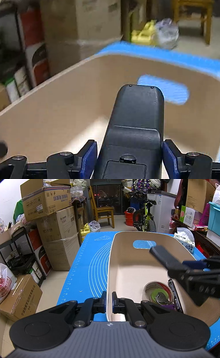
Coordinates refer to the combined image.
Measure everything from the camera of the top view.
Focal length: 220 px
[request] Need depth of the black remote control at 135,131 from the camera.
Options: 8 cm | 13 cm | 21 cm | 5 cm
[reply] 13 cm
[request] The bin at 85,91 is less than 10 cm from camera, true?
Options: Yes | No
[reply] No
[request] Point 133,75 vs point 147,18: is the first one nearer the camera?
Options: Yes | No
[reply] Yes
